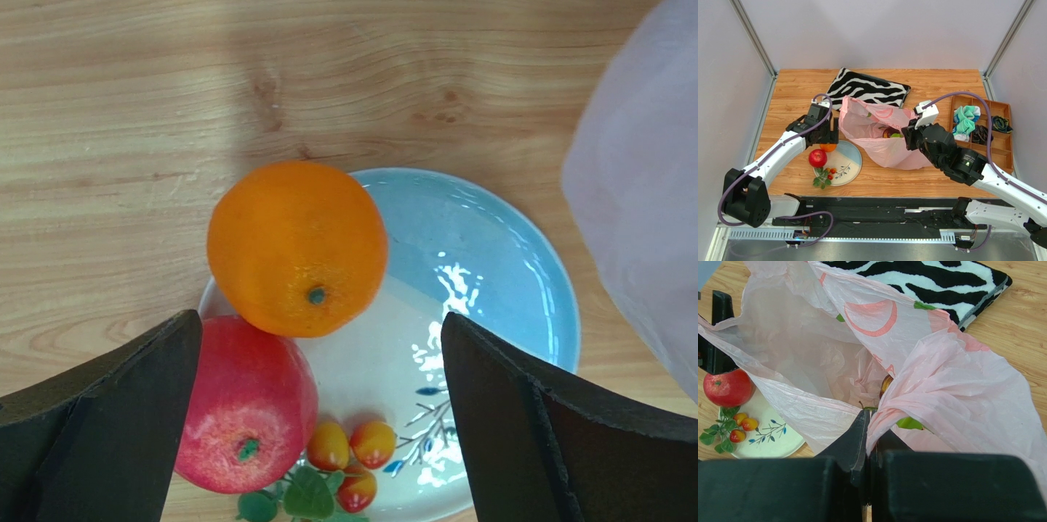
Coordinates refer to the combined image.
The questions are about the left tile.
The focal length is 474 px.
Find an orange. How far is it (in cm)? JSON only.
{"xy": [297, 248], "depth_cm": 17.1}
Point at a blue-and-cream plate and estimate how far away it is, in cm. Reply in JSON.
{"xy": [496, 272], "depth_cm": 24.9}
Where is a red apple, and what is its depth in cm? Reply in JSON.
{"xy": [246, 402], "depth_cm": 18.9}
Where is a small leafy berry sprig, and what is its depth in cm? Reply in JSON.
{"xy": [343, 457], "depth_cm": 25.1}
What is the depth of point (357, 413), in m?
0.27
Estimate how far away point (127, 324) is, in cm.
26.0
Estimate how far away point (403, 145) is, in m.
0.24
